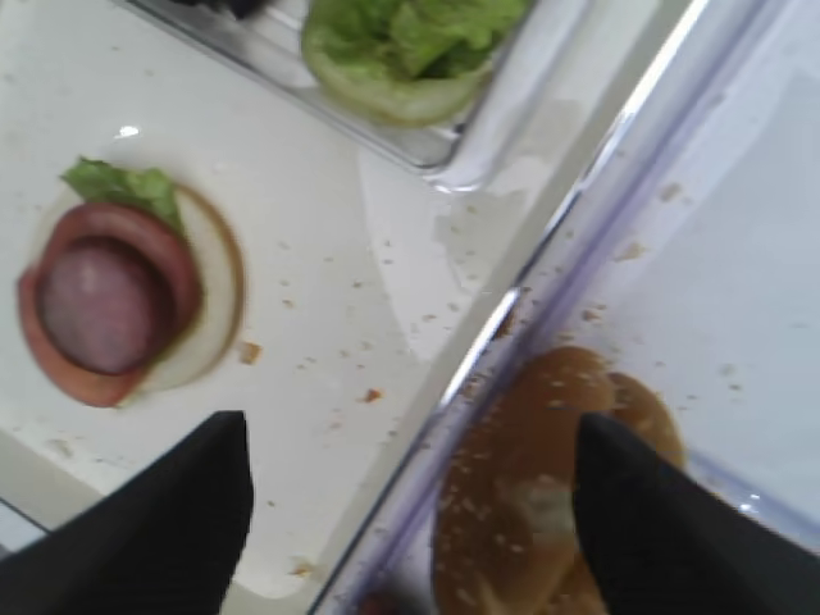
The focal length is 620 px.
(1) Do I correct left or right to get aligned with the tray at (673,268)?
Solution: right
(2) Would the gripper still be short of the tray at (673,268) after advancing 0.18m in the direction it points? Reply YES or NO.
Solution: NO
